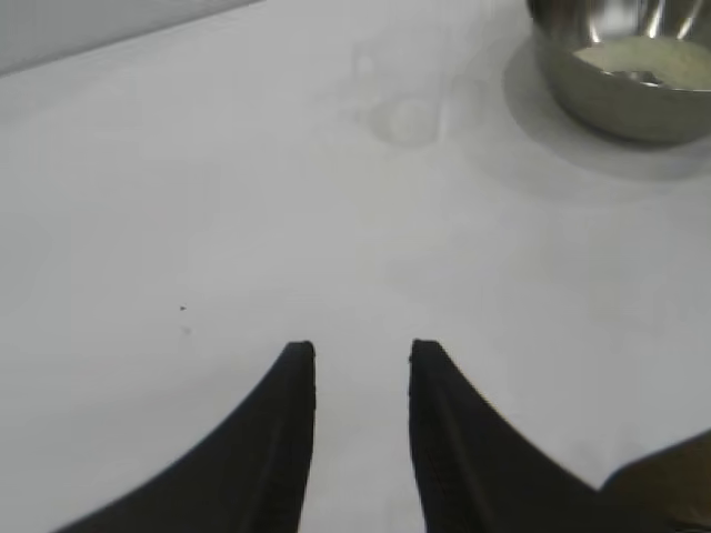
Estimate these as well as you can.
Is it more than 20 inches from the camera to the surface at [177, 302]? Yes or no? No
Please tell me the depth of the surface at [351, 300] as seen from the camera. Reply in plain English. Somewhere near 16 inches.
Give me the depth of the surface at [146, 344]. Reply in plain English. It's roughly 16 inches from the lens.
